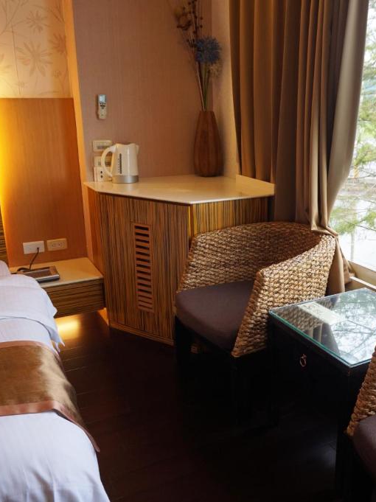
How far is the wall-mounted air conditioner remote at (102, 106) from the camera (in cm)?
293.2
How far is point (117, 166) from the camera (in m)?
2.900
